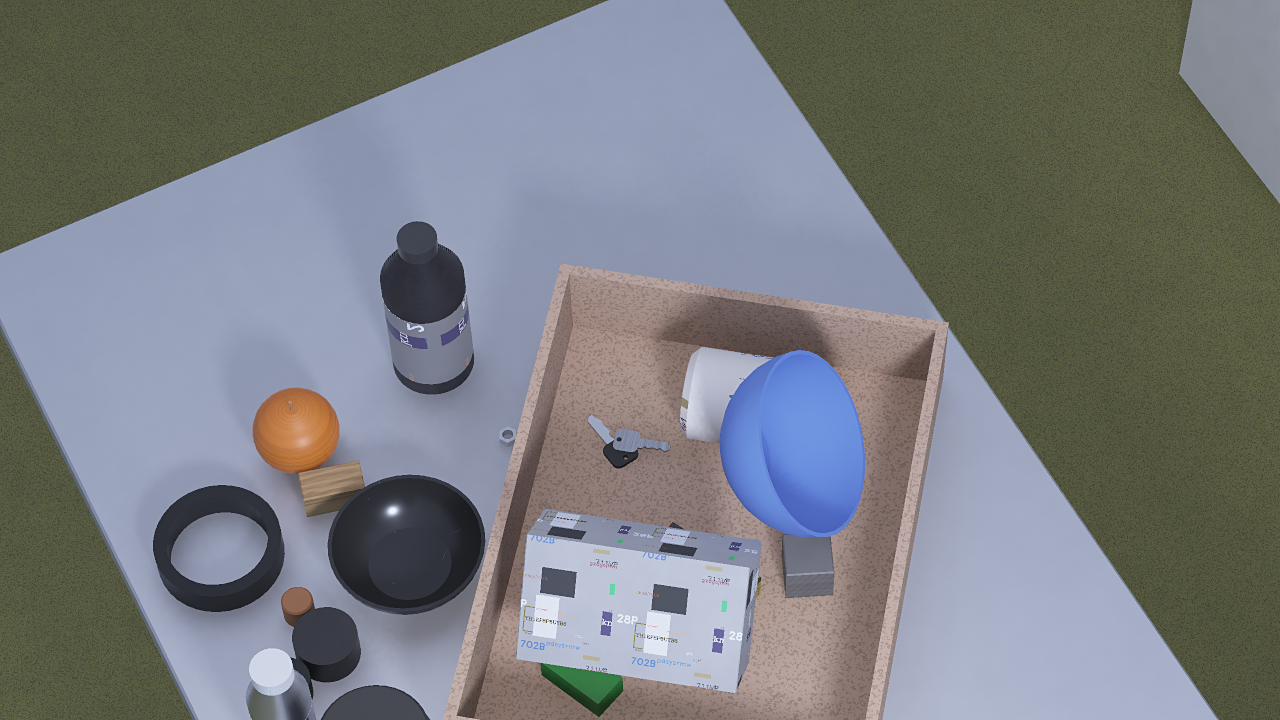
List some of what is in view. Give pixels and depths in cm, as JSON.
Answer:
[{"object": "bottle", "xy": [426, 312], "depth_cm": 245.3}, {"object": "box", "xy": [638, 600], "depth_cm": 232.1}]

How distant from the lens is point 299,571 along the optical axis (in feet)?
8.088

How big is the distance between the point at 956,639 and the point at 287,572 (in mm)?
501

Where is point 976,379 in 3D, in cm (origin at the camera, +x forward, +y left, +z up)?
(254.5, -26.0, -1.5)

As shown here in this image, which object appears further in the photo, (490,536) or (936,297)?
(936,297)

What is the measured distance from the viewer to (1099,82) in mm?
3851

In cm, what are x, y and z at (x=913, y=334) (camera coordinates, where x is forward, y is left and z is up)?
(249.1, -20.7, 1.9)

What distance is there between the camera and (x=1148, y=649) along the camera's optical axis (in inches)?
95.02

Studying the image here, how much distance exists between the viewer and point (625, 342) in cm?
256.7

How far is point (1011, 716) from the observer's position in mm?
2386

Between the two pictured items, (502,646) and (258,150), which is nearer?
(502,646)

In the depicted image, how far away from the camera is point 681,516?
2480 mm

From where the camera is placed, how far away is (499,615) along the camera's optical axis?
2435mm

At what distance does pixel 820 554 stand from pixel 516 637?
23.2 cm

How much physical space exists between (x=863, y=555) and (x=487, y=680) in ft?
0.974

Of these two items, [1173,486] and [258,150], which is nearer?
[258,150]

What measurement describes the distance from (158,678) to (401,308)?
1.114 metres

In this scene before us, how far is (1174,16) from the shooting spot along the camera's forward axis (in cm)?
390.2
